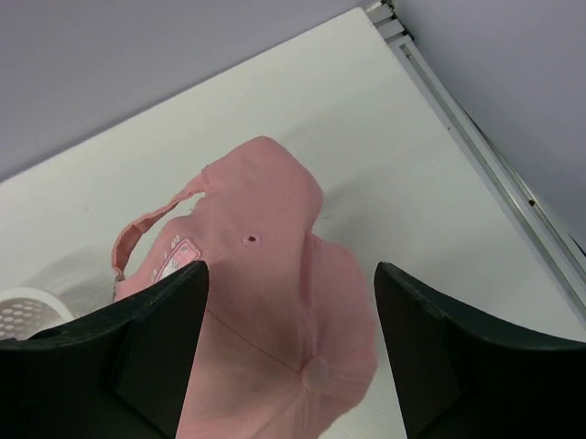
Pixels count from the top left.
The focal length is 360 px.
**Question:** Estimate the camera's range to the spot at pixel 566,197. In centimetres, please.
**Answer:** 38.9 centimetres

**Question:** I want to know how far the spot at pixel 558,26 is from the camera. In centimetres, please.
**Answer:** 30.8 centimetres

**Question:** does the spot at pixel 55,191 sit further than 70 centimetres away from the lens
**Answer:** no

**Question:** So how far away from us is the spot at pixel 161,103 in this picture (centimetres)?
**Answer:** 47.8 centimetres

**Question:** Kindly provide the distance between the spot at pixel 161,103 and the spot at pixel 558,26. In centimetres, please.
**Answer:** 43.7 centimetres

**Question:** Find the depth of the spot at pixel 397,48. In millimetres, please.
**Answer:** 479 millimetres

